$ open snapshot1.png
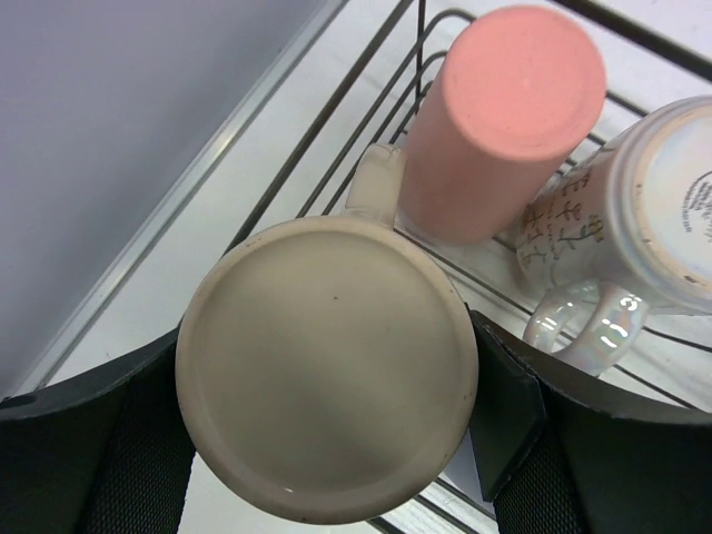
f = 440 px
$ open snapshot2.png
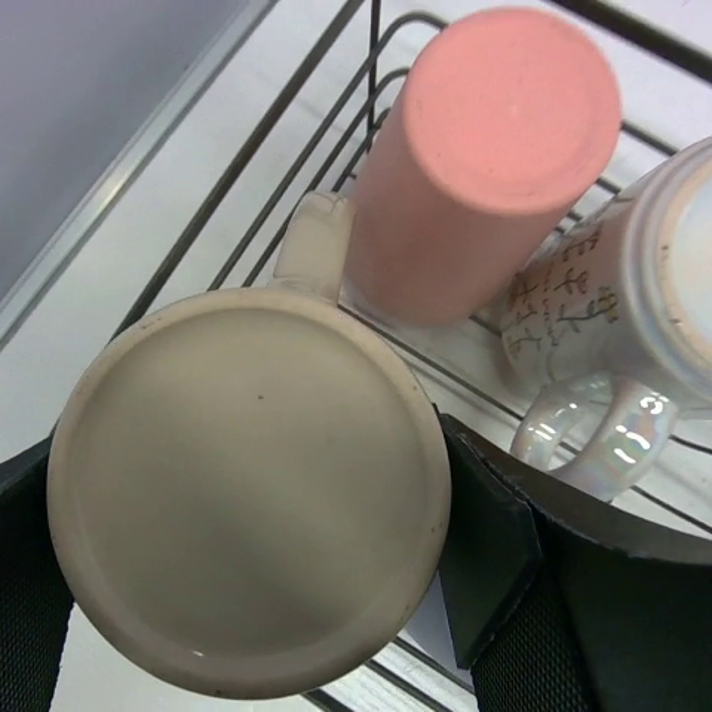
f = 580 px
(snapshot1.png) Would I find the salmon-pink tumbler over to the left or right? Right
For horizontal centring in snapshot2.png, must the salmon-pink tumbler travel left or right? Left
